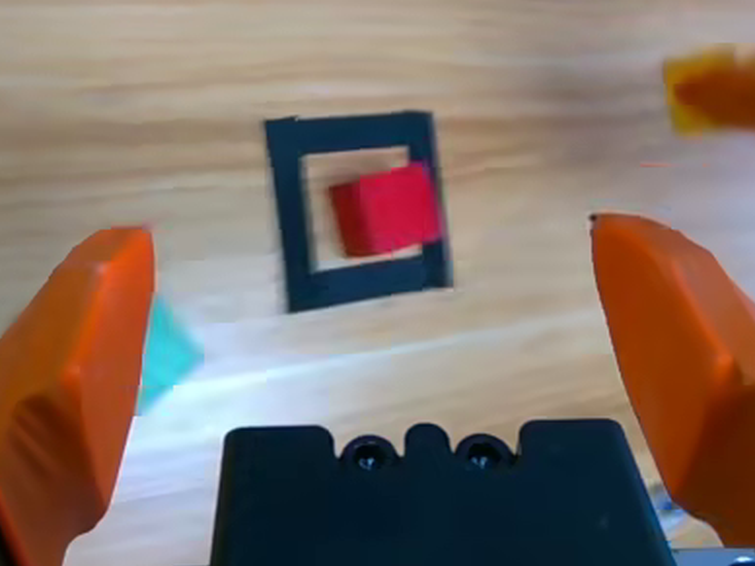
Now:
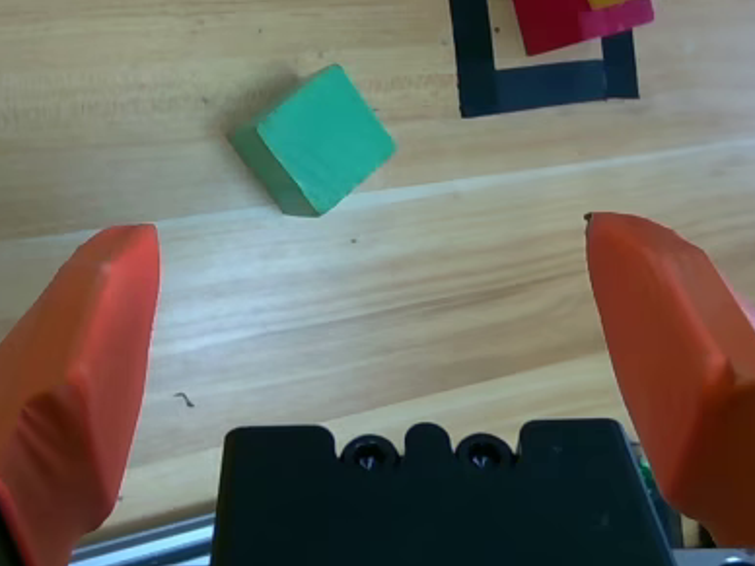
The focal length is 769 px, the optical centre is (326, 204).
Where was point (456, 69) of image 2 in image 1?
[283, 271]
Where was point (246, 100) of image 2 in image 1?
hidden
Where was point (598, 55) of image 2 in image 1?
[417, 252]
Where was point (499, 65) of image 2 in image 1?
[322, 266]
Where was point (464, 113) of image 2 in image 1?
[289, 309]
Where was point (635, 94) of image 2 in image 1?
[450, 284]
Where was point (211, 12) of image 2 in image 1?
[62, 237]
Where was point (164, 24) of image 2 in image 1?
[21, 249]
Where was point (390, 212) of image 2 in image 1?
[218, 398]
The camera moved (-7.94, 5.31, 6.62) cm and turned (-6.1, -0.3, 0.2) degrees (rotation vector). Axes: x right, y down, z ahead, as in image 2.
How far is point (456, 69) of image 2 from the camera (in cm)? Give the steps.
Same point in image 1: (283, 271)
Lens distortion: small
With the camera's turn undone = (283, 271) rotated by (6.1, 0.3, -0.2) degrees = (287, 189)
Disparity in x = 287 - 456 = -169 px
Pixels from centre = 287 - 326 = -39 px
Depth = (focal length * move right - pixels from centre * move ahead) / disparity = (769 * (-7.94) - (-39) * 6.62) / (-169) = (-6105.86 - (-258.18)) / (-169) = -5847.68 / (-169) = 34.6 cm
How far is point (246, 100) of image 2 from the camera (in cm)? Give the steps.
Same point in image 1: hidden, so can't triangulate
Estimated depth ~ 30.6 cm
